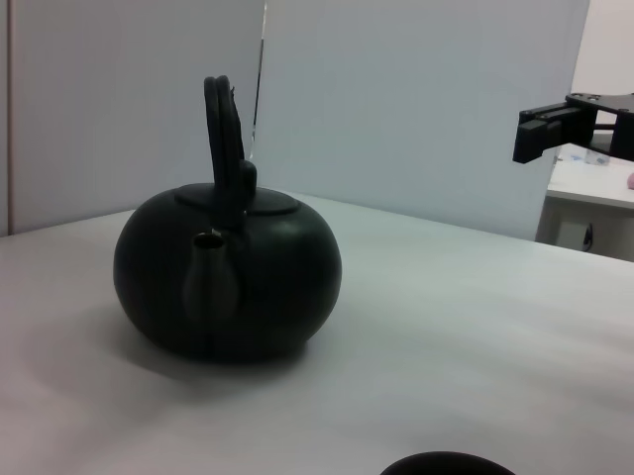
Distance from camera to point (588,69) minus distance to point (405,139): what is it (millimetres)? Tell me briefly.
With point (405,139) set to zero depth, point (588,69) sits at 1672 mm.
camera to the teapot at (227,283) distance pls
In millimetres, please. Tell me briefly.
From where the picture was taken, the teapot at (227,283) is about 279 mm away.
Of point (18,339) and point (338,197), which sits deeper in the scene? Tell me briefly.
Given point (18,339) and point (338,197), the farther one from the lens is point (338,197).
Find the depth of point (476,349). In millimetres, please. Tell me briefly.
Point (476,349) has a depth from the camera of 402 mm.
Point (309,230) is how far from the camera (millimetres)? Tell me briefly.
From the lens, point (309,230) is about 342 mm away.
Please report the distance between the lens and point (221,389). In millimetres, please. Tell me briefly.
The camera is separated from point (221,389) by 316 mm.
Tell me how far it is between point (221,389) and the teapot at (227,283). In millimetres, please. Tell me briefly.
As the crow flies, point (221,389) to the teapot at (227,283) is 69 mm.
